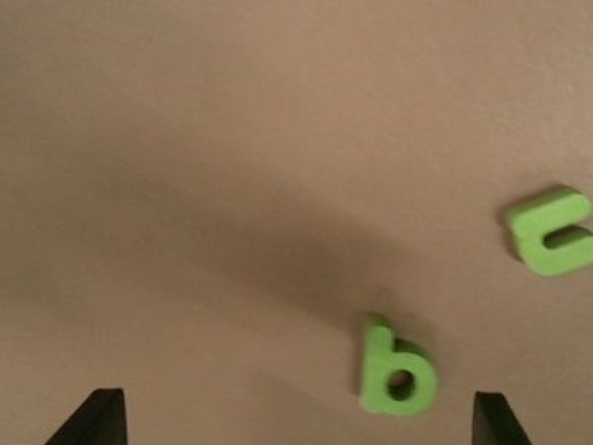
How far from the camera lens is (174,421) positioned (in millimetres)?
215

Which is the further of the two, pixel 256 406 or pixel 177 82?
pixel 256 406

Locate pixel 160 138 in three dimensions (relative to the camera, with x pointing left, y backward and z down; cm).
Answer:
(4.2, -18.6, -2.6)

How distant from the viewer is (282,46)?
0.572 ft

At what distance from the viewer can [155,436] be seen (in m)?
0.217

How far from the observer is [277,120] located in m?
0.181

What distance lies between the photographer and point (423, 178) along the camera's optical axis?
18.1 centimetres

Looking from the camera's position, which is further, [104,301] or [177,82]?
[104,301]

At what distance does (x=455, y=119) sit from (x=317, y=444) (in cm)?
12.3

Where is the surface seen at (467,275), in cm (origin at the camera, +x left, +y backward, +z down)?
(-5.6, -18.9, 1.7)

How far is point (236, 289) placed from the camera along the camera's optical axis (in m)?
0.198

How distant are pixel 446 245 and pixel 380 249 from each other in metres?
0.021

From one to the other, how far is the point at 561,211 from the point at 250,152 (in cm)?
9.7

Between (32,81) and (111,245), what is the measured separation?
0.057m

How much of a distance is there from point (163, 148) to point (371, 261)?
75 millimetres

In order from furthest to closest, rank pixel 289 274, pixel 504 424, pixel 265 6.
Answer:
1. pixel 289 274
2. pixel 265 6
3. pixel 504 424

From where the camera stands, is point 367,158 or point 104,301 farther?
point 104,301

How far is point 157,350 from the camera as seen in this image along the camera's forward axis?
0.207m

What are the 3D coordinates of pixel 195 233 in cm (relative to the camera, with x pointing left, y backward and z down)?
(3.2, -19.4, 0.3)

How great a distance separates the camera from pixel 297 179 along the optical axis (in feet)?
0.608

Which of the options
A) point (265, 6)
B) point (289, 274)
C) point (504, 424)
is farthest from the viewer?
point (289, 274)

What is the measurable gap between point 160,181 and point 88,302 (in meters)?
0.051

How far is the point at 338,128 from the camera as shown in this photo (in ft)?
0.589
